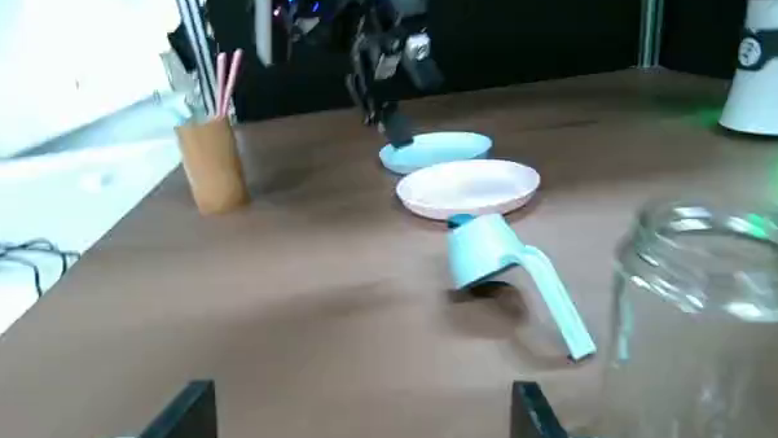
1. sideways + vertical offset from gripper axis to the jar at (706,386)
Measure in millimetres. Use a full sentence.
The sideways and vertical offset from the gripper's axis to the jar at (706,386) is 140 mm to the right and 24 mm down.
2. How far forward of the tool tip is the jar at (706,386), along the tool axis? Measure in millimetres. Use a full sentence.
Measured along the approach axis, the fingertips are short of the jar at (706,386) by 55 mm.
